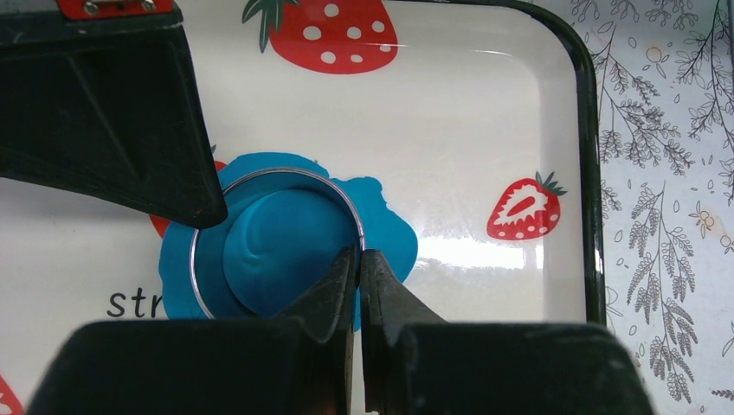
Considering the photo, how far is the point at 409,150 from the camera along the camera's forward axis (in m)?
0.19

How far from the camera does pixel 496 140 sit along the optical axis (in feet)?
0.64

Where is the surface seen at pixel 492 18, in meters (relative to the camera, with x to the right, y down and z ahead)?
(0.069, -0.108, 0.206)

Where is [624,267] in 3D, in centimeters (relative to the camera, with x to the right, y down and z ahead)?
(13.2, 2.9, 19.1)

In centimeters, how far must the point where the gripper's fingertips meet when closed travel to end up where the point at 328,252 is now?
3.3

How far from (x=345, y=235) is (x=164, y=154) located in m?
0.09

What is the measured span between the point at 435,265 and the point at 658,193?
128mm

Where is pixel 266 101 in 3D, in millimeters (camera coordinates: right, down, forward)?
(-53, -57, 192)

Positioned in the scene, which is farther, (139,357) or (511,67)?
(511,67)

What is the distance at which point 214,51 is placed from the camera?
0.19 m

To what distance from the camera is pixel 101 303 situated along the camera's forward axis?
175 millimetres

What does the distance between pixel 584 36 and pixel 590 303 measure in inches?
5.79

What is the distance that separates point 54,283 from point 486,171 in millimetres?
218

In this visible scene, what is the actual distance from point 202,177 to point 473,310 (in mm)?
135

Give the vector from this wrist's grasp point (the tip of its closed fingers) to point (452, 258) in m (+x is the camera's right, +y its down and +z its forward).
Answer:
(0.043, 0.005, 0.035)

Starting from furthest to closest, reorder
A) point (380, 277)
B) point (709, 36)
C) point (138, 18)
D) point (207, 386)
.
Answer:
point (709, 36), point (380, 277), point (138, 18), point (207, 386)

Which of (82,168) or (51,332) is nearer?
(82,168)

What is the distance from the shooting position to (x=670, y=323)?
0.19 metres

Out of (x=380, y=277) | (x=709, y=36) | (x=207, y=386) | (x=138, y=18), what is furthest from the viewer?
(x=709, y=36)

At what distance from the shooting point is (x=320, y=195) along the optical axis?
180 millimetres

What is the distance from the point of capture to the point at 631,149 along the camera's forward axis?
200 millimetres

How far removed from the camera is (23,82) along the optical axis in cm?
9.0

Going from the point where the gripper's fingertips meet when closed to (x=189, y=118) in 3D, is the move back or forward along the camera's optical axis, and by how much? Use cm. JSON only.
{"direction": "back", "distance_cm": 3.9}

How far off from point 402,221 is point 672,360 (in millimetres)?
154

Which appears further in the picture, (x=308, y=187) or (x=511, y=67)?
(x=511, y=67)

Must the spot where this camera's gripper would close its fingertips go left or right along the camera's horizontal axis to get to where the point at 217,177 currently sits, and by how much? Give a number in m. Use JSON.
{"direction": "left", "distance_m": 0.052}

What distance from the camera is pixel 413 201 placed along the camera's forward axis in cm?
18.8
